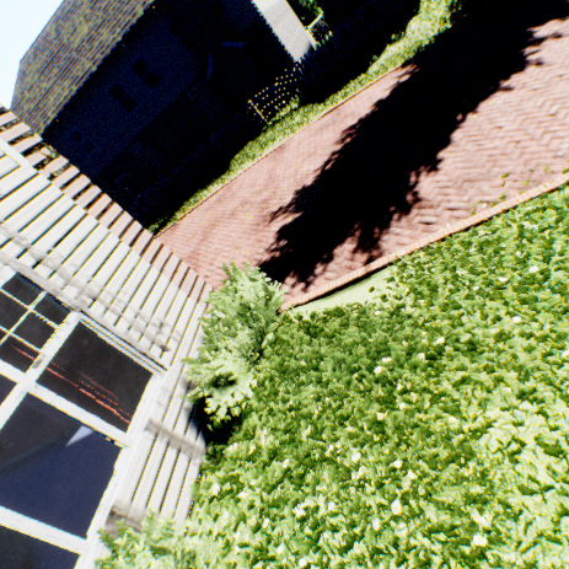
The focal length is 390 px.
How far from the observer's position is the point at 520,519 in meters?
2.67

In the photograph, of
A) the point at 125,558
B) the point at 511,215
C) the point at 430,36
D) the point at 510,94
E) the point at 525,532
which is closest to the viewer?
the point at 525,532

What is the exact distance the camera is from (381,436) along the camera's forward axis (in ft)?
10.7

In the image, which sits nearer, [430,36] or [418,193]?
[418,193]

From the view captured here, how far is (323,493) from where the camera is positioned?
322 cm

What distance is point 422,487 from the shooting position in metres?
3.03

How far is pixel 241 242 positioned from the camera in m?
10.1

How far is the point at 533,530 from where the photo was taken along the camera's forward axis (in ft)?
8.50

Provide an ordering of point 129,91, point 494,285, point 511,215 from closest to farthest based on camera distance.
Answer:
point 494,285
point 511,215
point 129,91

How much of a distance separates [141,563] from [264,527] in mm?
981

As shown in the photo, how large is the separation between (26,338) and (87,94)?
72.6 feet

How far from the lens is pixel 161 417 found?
4555 mm

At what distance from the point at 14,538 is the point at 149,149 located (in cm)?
2116

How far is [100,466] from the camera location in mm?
6402

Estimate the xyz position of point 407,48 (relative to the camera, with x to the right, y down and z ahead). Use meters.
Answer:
(4.59, -8.79, 14.05)

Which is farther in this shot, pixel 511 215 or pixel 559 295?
pixel 511 215

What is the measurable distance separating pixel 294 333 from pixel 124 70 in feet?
68.6

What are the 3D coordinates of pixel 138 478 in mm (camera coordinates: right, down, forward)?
(-1430, 1907, 4052)

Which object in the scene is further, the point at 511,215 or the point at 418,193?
the point at 418,193

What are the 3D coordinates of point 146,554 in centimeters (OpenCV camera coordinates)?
(-108, 214, 329)

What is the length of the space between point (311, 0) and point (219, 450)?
4581 centimetres

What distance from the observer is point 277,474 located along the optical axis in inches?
150

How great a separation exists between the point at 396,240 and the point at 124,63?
20501 mm
